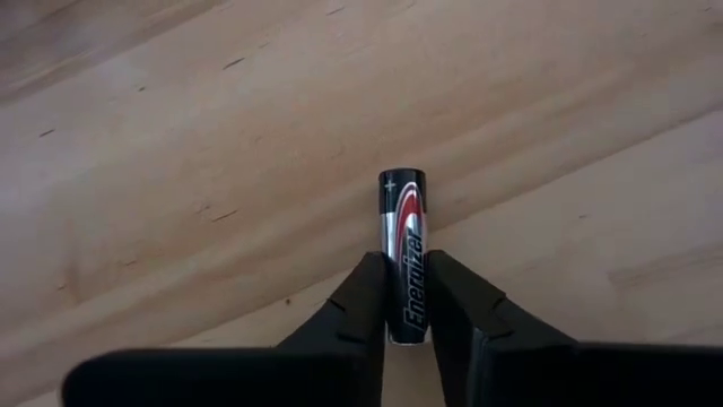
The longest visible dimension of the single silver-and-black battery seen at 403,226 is 2 in.
